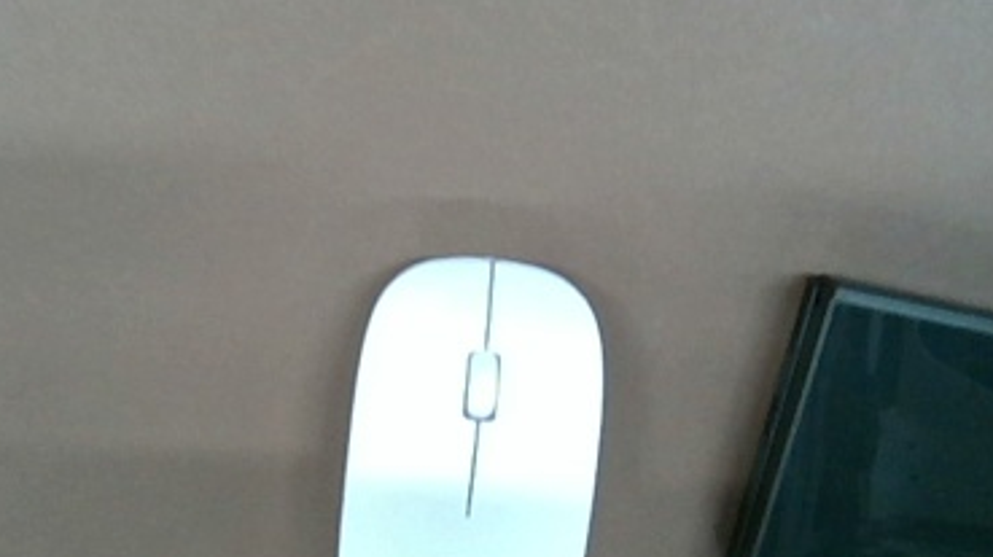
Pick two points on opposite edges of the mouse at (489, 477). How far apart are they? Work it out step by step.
Physical size ≈ 5.7 cm
Opposite edges: (345, 462), (594, 489)
Apparent size = sqrt((594 - 345)^2 + (489 - 462)^2) = 250 px
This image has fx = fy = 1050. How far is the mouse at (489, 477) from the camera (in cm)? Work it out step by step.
Distance from the camera = focal length * physical size / apparent size = 1050 * 5.7 / 250 = 23.9 cm
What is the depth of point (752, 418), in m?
0.255
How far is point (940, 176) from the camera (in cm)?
24.1
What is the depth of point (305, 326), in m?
0.253
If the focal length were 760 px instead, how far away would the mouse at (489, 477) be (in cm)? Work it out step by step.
Distance from the camera = focal length * physical size / apparent size = 760 * 5.7 / 250 = 17.3 cm
